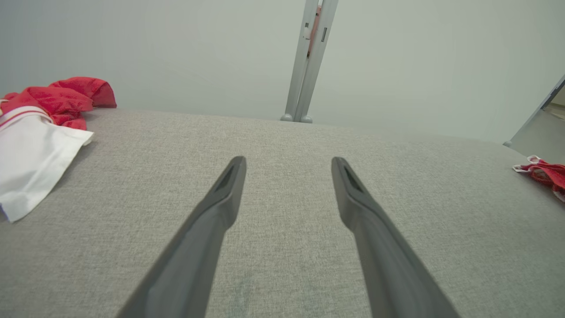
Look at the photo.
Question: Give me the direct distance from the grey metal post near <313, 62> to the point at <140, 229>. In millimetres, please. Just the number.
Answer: 584

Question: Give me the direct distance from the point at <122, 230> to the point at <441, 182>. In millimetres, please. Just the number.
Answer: 377

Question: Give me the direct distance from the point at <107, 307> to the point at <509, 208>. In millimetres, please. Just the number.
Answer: 449

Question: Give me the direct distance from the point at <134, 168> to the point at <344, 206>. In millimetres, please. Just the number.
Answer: 230

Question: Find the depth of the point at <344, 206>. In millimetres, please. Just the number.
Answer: 82

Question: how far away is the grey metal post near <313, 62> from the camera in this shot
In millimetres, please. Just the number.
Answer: 618

